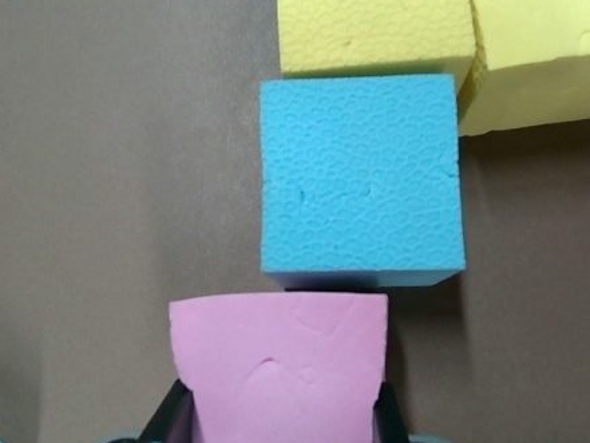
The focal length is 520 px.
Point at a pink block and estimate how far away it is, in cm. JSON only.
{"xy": [278, 406], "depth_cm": 14.2}
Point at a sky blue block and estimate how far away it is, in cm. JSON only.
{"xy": [360, 178], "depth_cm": 15.0}
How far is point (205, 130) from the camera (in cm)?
22.3
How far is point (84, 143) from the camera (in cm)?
22.6
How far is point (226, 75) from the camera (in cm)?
22.8
